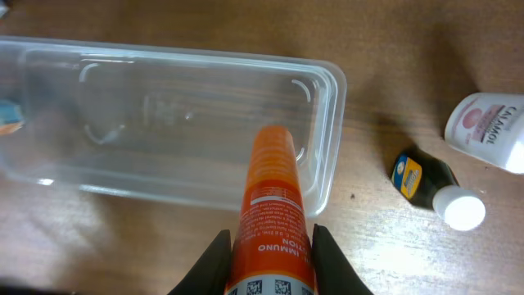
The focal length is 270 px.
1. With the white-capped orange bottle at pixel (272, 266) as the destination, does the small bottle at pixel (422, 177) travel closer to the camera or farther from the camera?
Closer.
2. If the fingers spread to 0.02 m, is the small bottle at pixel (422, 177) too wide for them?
Yes.
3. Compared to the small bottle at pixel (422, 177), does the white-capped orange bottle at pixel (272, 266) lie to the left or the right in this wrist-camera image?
Left.
